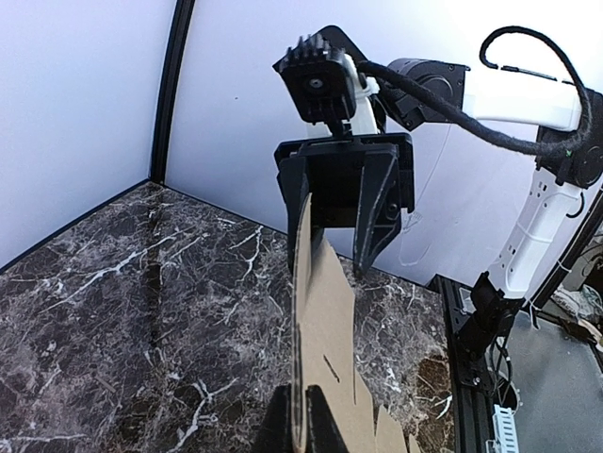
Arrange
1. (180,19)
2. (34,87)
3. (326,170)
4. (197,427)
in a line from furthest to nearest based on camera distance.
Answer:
(180,19)
(34,87)
(197,427)
(326,170)

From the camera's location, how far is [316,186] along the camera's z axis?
236 millimetres

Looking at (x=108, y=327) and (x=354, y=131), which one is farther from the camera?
(x=108, y=327)

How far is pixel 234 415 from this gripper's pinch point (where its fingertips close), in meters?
0.287

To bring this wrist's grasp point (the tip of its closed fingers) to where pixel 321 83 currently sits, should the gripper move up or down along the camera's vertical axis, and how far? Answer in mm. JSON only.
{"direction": "up", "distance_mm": 137}

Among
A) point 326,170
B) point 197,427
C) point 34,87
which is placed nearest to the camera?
point 326,170

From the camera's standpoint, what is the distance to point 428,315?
0.565 metres

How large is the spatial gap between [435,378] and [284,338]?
0.248 meters

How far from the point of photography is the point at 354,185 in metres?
0.227

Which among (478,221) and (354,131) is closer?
(354,131)

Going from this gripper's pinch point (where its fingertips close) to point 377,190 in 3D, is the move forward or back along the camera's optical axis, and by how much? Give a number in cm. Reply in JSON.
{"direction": "forward", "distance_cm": 9.5}

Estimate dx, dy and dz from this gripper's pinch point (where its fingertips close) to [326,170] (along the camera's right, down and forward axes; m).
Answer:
(0.020, -0.094, 0.130)

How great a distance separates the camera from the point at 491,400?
40.8 centimetres

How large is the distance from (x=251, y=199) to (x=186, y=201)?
15.1 cm

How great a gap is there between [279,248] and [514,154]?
0.521 meters

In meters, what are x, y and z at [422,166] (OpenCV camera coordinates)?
(0.258, -0.123, 0.607)

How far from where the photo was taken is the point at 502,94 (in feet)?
0.845

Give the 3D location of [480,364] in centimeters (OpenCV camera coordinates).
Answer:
(32.5, 23.8, 46.5)

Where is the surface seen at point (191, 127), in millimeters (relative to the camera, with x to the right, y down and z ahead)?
(-238, -232, 704)

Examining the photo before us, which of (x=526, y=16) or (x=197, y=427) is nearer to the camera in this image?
(x=197, y=427)

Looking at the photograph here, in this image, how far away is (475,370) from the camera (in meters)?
0.450

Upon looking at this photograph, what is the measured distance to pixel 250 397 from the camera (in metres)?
0.347

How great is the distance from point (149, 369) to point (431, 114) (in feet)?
1.340

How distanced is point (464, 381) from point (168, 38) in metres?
0.881

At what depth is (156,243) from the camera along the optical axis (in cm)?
53.5

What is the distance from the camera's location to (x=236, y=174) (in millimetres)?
723

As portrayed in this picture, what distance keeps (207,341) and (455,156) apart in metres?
0.555
